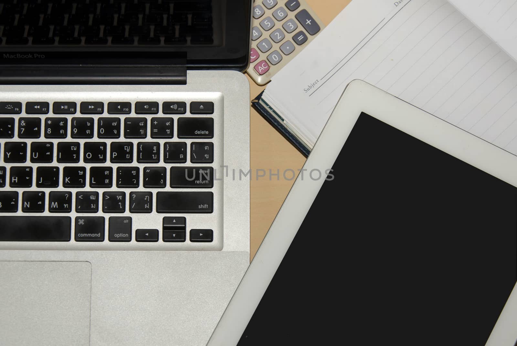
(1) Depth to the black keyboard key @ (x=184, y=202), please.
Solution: about 39.4cm
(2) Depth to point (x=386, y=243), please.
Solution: about 34.2cm
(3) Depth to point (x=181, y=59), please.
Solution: about 41.1cm
